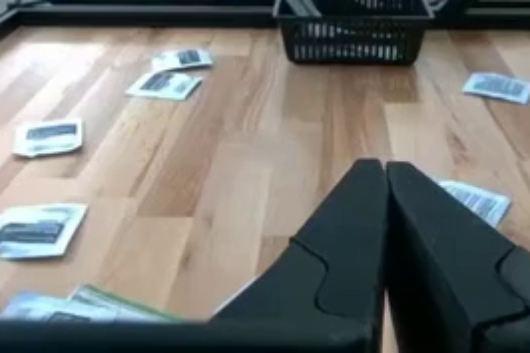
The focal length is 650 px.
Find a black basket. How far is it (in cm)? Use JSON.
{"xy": [371, 28], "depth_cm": 63.3}
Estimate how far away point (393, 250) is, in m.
0.086
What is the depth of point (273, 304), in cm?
6.1
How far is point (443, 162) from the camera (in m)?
0.474
